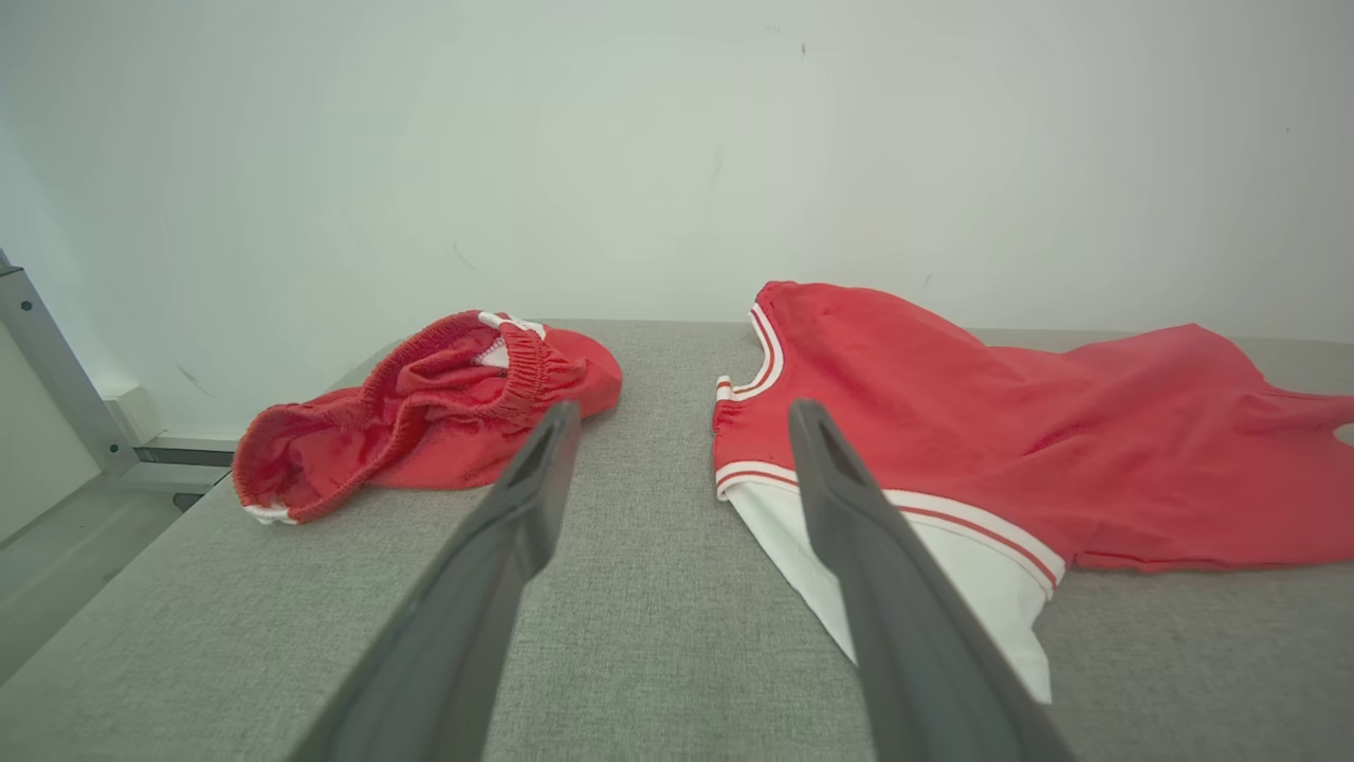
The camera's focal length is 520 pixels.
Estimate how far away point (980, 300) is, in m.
0.65
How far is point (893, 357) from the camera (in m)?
0.36
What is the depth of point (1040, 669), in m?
0.19
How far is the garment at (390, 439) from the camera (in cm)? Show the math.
Actual size ≈ 21.6 cm
Edges: (250, 512), (588, 338)
Size in the image = √((588 - 250)² + (512 - 338)²) = 380 px
Depth = focal length · actual size / size in the image = 520 · 21.6 / 380 = 29.6 cm
